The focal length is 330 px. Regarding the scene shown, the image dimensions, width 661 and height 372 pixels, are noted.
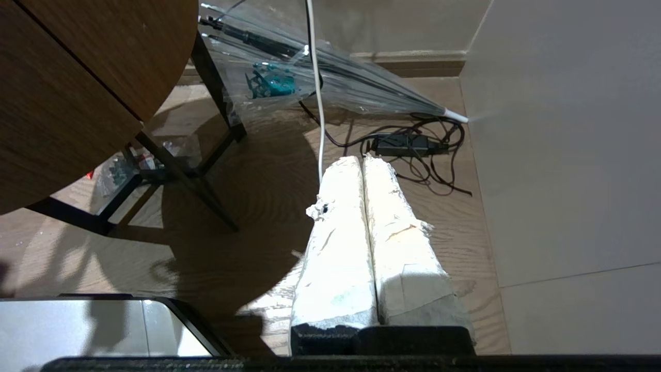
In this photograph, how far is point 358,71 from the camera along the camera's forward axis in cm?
69.1

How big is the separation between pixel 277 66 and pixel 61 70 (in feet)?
1.58

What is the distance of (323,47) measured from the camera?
67.4 cm

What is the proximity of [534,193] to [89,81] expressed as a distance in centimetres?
58.6

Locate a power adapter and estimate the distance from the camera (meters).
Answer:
(406, 145), 0.747 meters

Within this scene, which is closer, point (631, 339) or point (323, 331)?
point (323, 331)

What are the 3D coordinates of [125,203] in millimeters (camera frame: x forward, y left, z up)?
(720, 446, -33)

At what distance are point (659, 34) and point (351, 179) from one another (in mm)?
400

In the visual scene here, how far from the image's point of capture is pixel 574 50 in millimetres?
425

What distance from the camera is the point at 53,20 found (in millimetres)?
193

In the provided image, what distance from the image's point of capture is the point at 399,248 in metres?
0.08

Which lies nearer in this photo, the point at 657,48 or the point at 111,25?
the point at 111,25

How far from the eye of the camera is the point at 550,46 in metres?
0.47

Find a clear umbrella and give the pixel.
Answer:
(331, 77)

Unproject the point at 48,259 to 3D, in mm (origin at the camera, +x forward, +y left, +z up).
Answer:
(681, 583, -147)

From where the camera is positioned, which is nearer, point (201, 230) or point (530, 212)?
point (530, 212)

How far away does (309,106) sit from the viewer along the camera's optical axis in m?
0.80

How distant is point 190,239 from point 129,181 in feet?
0.58

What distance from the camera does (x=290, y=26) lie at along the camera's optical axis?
0.66m
